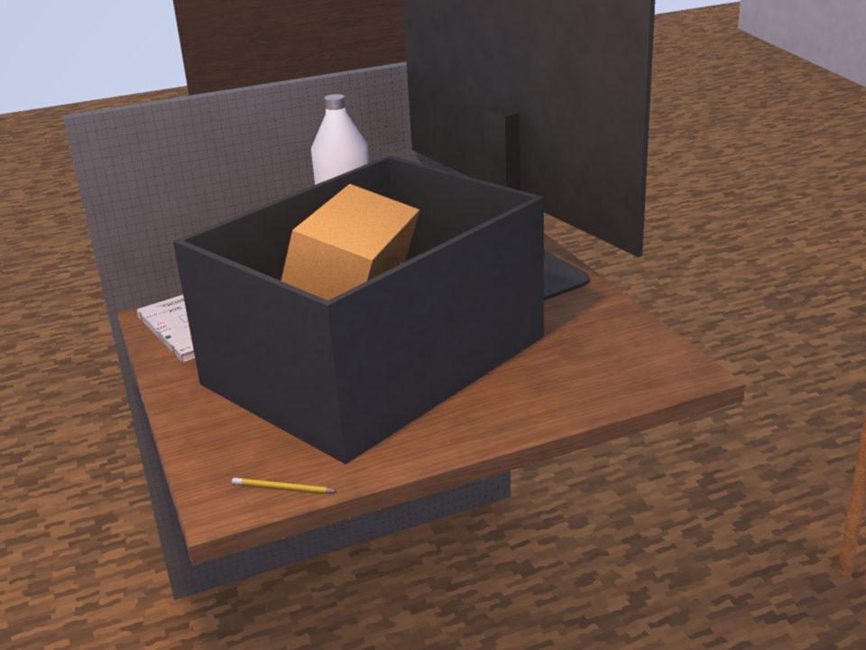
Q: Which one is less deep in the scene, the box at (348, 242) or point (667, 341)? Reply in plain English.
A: I'd say the box at (348, 242).
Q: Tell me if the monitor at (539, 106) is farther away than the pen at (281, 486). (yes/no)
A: yes
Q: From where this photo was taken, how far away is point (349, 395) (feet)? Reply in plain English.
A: The depth is 4.0 feet.
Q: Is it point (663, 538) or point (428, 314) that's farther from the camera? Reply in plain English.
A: It's point (663, 538).
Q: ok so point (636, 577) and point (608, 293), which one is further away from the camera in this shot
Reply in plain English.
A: That would be point (636, 577).
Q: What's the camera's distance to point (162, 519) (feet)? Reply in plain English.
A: I'd say 6.6 feet.
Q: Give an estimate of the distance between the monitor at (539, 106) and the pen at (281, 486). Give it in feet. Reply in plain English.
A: Looks like 2.2 feet.
